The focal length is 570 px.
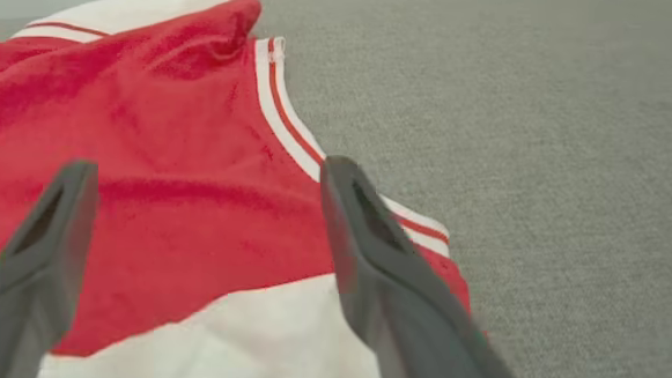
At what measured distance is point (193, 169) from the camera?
236 millimetres

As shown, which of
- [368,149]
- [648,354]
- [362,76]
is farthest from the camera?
[362,76]

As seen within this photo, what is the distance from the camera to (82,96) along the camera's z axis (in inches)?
10.72

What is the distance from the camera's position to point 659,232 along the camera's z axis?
0.229 m

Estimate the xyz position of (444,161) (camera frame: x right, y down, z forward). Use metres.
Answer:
(0.045, -0.012, 0.254)

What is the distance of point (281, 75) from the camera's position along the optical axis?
0.295 metres

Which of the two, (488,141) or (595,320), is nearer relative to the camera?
(595,320)

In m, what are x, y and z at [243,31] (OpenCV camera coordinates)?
(-0.051, -0.087, 0.307)

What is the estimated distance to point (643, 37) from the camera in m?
0.356

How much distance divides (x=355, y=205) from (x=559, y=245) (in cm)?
14.4

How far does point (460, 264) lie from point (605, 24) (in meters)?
0.231

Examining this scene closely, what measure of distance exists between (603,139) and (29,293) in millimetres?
255

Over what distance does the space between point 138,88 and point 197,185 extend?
8.1 centimetres

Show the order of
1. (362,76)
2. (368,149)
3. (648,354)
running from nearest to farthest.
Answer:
(648,354) < (368,149) < (362,76)

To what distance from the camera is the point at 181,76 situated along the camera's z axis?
28.1cm

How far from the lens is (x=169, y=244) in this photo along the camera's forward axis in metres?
0.203

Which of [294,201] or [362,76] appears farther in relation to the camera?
[362,76]

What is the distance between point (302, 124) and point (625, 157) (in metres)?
0.137

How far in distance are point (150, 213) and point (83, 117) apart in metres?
0.085

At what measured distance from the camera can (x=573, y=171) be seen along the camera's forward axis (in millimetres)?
252

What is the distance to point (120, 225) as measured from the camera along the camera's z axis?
0.675ft

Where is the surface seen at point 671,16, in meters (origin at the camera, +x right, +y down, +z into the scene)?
(0.209, -0.110, 0.391)

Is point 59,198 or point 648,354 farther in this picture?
point 648,354
